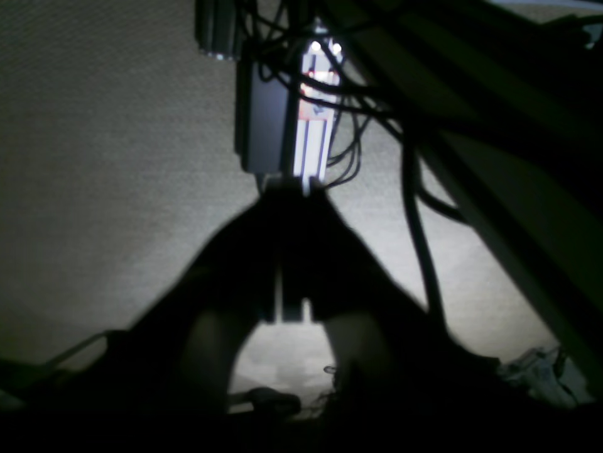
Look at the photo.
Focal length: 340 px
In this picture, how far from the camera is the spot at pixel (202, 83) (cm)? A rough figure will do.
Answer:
57
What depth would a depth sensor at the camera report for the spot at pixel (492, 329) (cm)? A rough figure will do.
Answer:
133
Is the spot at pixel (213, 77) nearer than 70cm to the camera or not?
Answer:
yes
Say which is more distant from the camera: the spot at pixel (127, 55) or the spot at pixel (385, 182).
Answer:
spot at pixel (385, 182)
